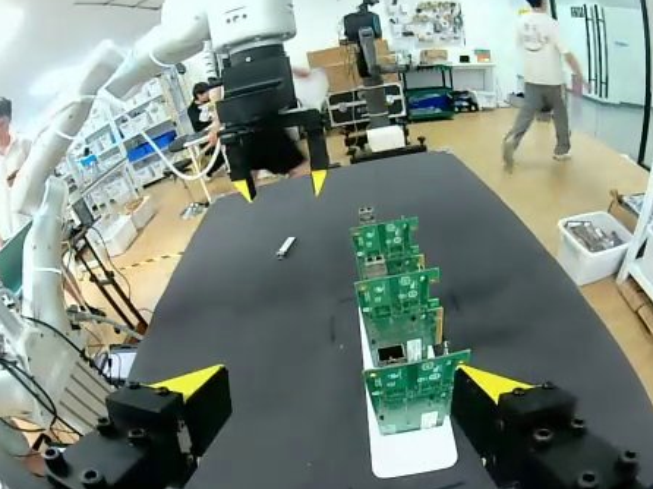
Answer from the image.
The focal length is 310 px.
please estimate depth for pixel 466,87
A. 120 centimetres
B. 379 centimetres
C. 213 centimetres
D. 67 centimetres
B
depth from camera for the boards @ 401,318
A. 12 centimetres
B. 24 centimetres
B
For this image, determine the depth of pixel 620,305.
A. 272 centimetres
B. 93 centimetres
C. 190 centimetres
D. 133 centimetres
B
What is the distance between the camera and pixel 192,415?
A. 7 centimetres
B. 13 centimetres
C. 2 centimetres
D. 4 centimetres
A
Is the gap between the camera and pixel 292,44 smaller than 180 centimetres?
A. Yes
B. No
B
Need the farther of pixel 377,258 and pixel 114,132 from the camera.
A. pixel 377,258
B. pixel 114,132
B
What is the distance between the camera and pixel 589,98?
A. 697 centimetres
B. 496 centimetres
C. 353 centimetres
D. 251 centimetres
D
